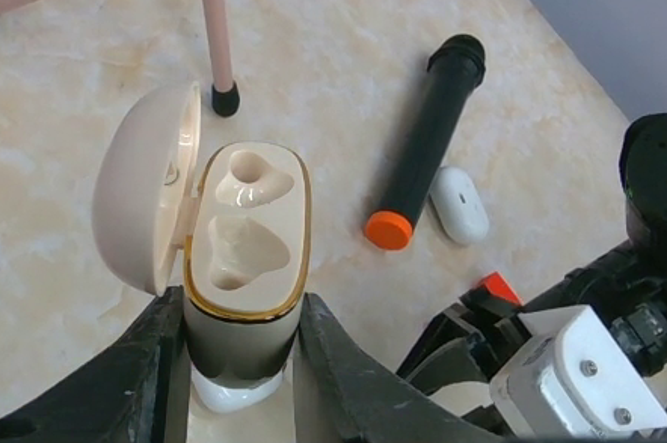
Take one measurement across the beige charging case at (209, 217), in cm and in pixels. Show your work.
True size ≈ 4.8 cm
Opposite edges: (123, 120), (296, 317)
Apparent size = √((296 - 123)² + (317 - 120)²) = 262 px
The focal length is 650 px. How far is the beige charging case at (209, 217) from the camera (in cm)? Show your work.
Depth = focal length · true size / apparent size = 650 · 4.8 / 262 = 11.9 cm
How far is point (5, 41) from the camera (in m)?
0.42
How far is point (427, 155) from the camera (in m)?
0.50
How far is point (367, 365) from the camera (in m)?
0.10
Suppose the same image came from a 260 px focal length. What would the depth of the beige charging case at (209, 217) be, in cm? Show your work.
Depth = focal length · true size / apparent size = 260 · 4.8 / 262 = 4.8 cm
